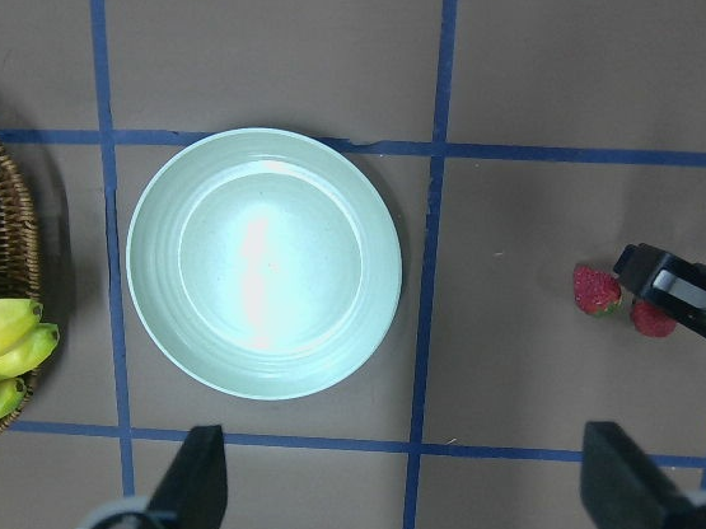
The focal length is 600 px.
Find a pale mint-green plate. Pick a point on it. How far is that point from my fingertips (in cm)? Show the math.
Where the fingertips would meet: at (402, 436), depth ~ 15.9 cm
Pale mint-green plate: at (263, 252), depth ~ 43.5 cm
Forward = object depth - fingertip depth = 43.5 - 15.9 = 27.6 cm
Right of the fingertips ~ -8.1 cm
Down from the fingertips ~ -6.7 cm
Distance = sqrt(forward**2 + right**2 + down**2) = sqrt(27.6**2 + (-8.1)**2 + (-6.7)**2) = 29.5 cm
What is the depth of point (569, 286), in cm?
44.2
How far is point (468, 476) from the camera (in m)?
0.49
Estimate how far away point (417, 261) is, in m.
0.44
